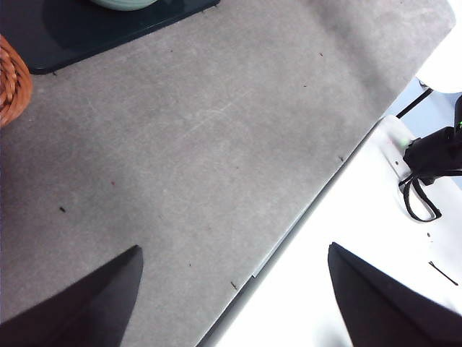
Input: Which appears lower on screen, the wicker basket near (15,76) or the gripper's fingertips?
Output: The gripper's fingertips are lower in the camera image.
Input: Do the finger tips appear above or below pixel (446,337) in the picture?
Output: In the picture, the finger tips are above pixel (446,337).
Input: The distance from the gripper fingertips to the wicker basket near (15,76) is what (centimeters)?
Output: The fingertips are 19.5 centimetres from the wicker basket near (15,76).
